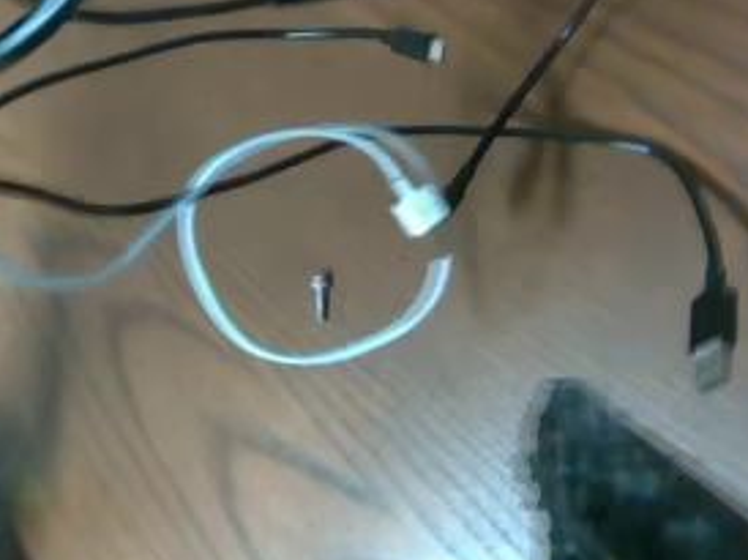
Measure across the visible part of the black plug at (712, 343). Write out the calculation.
Real span: about 3.5 cm
Edge pixels: (712, 285), (712, 389)
Span in the image = 389 - 285 = 104 px
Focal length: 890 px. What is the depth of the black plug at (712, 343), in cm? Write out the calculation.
Depth = focal length * real span / span in the image = 890 * 3.5 / 104 = 30.0 cm
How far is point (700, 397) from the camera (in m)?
0.30
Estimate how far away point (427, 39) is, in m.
0.42
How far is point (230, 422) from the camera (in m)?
0.45
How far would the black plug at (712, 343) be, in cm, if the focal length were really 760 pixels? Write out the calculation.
Depth = focal length * real span / span in the image = 760 * 3.5 / 104 = 25.6 cm
